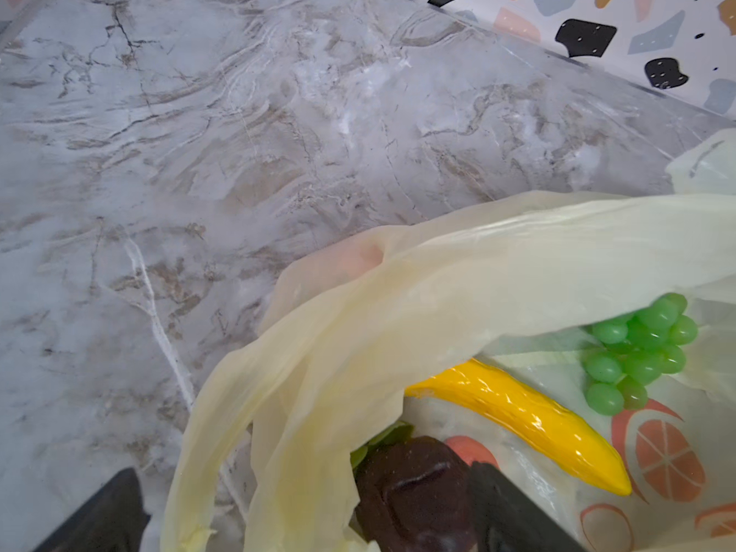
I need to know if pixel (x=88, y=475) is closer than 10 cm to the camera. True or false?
false
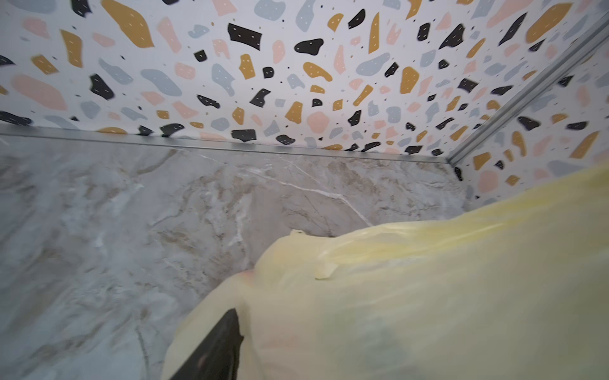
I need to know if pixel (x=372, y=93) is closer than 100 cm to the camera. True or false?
true
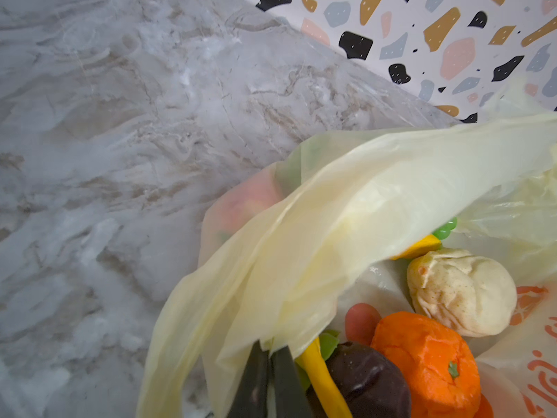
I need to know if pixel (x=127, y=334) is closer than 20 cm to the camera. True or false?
true
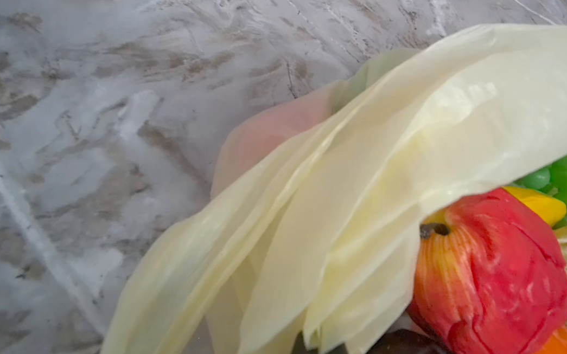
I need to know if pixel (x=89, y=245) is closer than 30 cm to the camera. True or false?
true
